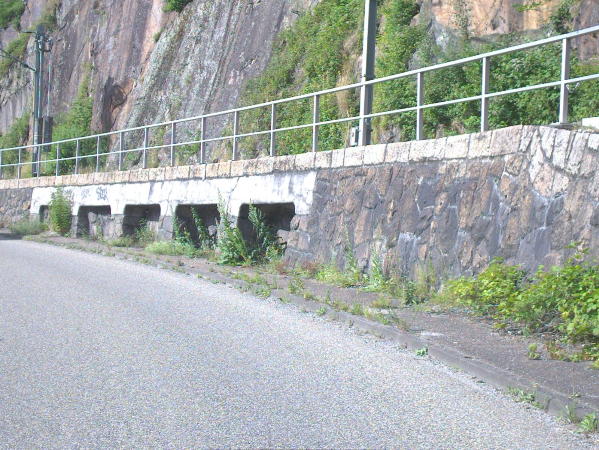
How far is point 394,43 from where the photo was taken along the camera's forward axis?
36347mm

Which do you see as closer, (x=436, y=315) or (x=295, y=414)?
(x=295, y=414)

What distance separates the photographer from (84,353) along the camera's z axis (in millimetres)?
12892

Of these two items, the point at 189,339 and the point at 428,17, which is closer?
the point at 189,339

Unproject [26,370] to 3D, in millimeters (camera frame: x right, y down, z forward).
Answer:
(-2502, 1321, 11723)

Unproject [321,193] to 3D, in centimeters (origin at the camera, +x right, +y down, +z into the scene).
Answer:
(38, -53, 2193)

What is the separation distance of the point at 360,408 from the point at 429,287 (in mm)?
7582

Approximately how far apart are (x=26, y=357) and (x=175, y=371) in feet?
6.37

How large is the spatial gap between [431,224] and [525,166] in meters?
2.78

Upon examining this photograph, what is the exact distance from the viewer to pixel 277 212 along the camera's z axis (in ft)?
82.9

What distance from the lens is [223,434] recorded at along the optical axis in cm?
847

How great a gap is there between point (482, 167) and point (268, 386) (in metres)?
6.98

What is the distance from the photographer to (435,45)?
3284 cm

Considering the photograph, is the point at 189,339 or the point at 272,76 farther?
the point at 272,76

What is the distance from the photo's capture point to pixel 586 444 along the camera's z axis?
26.6 ft

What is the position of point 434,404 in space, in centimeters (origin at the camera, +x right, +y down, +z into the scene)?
(102, 134, 969)

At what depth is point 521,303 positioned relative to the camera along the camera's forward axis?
12.5 meters

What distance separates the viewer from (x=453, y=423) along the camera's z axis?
878cm

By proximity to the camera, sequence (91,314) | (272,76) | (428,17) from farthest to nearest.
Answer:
1. (272,76)
2. (428,17)
3. (91,314)

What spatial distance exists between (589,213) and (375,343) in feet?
8.48

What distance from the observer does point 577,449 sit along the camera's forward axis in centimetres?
801

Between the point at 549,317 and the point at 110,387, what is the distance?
172 inches

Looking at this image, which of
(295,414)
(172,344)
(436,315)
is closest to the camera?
(295,414)
